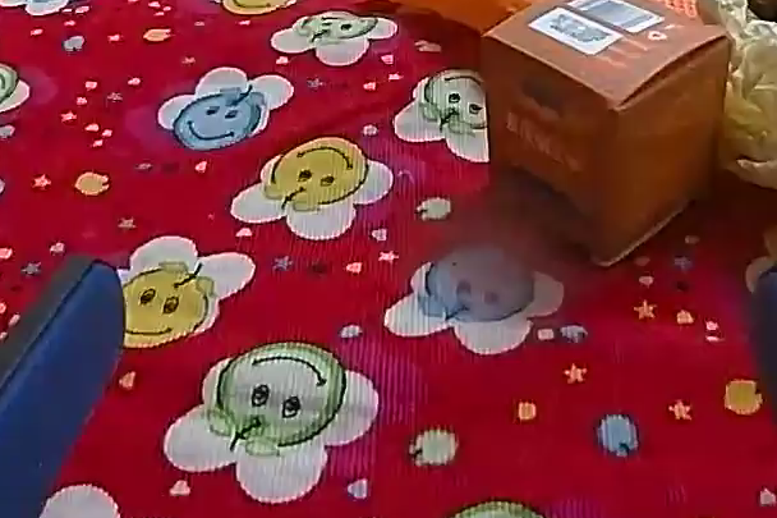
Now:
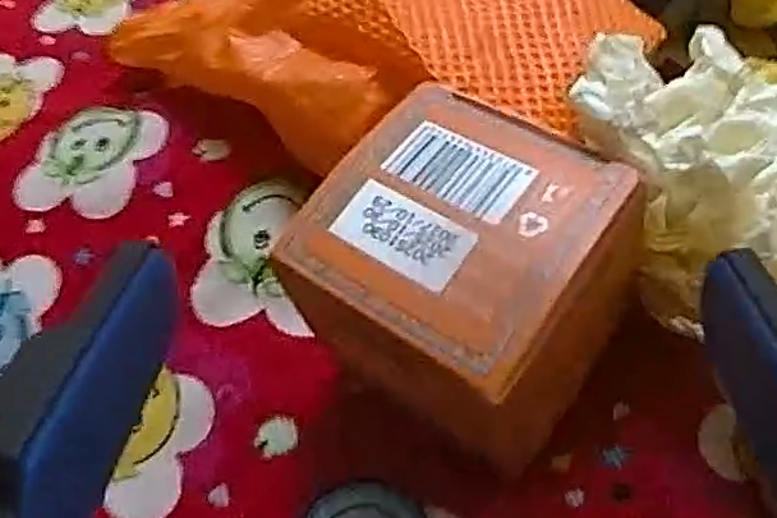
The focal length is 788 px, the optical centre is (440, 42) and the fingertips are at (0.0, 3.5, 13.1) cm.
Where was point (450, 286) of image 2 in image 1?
[600, 53]
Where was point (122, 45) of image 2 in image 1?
out of view
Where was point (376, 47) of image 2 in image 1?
out of view
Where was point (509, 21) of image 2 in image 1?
out of view
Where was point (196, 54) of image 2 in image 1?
out of view
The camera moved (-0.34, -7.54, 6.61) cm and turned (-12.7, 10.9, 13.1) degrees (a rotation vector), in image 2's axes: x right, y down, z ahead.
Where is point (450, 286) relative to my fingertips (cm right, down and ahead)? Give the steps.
Match in image 1: (600, 53)
Lens distortion: small
With the camera's turn undone = (600, 53) rotated by (12.7, -10.9, -13.1) degrees = (429, -142)
Disparity in y = -142 - 286 = -428 px
Pixels from centre = -142 - 42 = -184 px
Depth = (focal length * move down - pixels from centre * move ahead) / disparity = (788 * (-7.54) - (-184) * 6.61) / (-428) = (-5941.52 - (-1216.24)) / (-428) = -4725.28 / (-428) = 11.0 cm
Right of the camera = (x - centre x) * depth / focal length = (450 - 440) * 11.0 / 788 = 0.1 cm
Down from the camera = (y - centre y) * depth / focal length = (286 - 42) * 11.0 / 788 = 3.4 cm
From the fingertips = (right, down, depth) - fingertips = (0.1, 3.4, 11.0) - (0.0, 3.5, 13.1) = (0.1, -0.1, -2.1) cm
If I closed now, would that point be between the fingertips? yes
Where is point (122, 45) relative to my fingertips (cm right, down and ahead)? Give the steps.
Match in image 1: out of view, so can't triangulate
Estimated depth ≈ 20.2 cm
Right of the camera ≈ -8.7 cm
Down from the camera ≈ 0.1 cm
From the fingertips = (right, down, depth) - fingertips = (-8.7, 0.1, 20.2) - (0.0, 3.5, 13.1) = (-8.7, -3.4, 7.1) cm
If I closed now, would that point be between the fingertips? no
